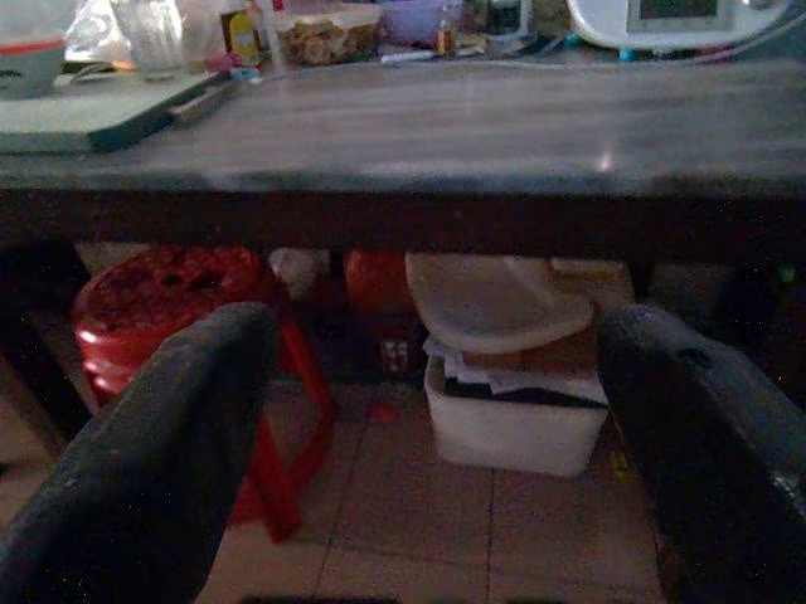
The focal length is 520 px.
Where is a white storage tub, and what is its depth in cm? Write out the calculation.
Location: (530, 437)
Opposite edges: (430, 406), (591, 452)
Size in the image = sqrt((591 - 430)^2 + (452 - 406)^2) = 167 px
Actual size: about 29.0 cm
Depth = focal length * actual size / size in the image = 520 * 29.0 / 167 = 90.3 cm
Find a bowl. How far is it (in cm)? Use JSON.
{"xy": [29, 63], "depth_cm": 59.8}
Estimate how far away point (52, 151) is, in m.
0.466
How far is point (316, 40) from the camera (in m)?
0.721
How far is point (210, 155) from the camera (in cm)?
45.6
